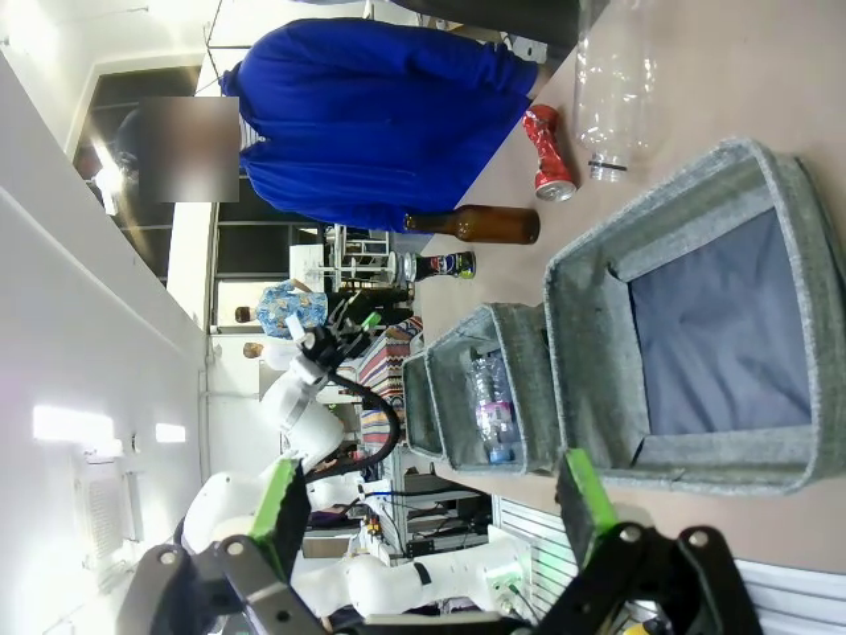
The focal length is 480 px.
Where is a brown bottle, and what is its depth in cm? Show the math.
Location: (473, 224)
Edge pixels: (405, 219), (539, 227)
Size in the image = sqrt((539 - 405)**2 + (227 - 219)**2) = 134 px
True size ~ 19.4 cm
Depth = focal length * true size / size in the image = 480 * 19.4 / 134 = 69.5 cm
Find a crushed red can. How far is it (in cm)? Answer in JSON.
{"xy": [553, 181], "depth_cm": 54.9}
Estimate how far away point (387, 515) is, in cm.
234.0
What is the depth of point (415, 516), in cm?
248.2
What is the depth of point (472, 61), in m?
0.851
